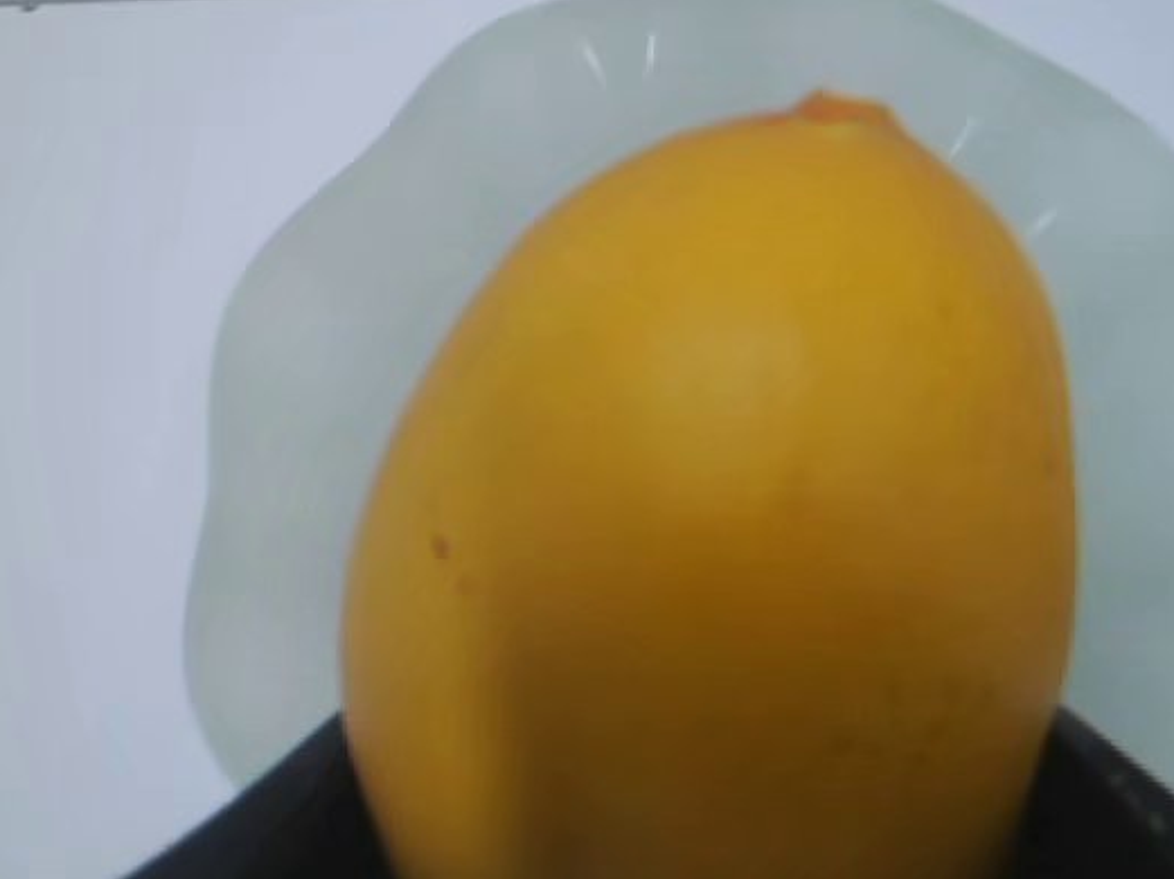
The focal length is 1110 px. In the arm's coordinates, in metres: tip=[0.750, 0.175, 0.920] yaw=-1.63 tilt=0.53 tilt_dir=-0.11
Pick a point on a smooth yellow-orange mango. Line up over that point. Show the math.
Smooth yellow-orange mango: pixel (710, 614)
Spot straight below the gripper: (703, 812)
Gap right in the picture: about -0.002 m
Gap up in the picture: about 0.019 m
Picture right, in the arm's axes = (cos(yaw), sin(yaw)) = (cos(-1.63), sin(-1.63)) = (-0.059, -0.998)
Picture up, in the arm's axes = (-sin(yaw), cos(yaw)) = (0.998, -0.059)
Move = gap right * picture right + gap up * picture up = -0.002 * (-0.059, -0.998) + 0.019 * (0.998, -0.059) = (0.019, 0.001) m
New position = tip + move = (0.750, 0.175) + (0.019, 0.001) = (0.769, 0.176) m
Length of the move = sqrt(0.019^2 + 0.001^2) = 0.019 m
Lined up before the move (within 0.02 m)? 0.019 < 0.02, so yes
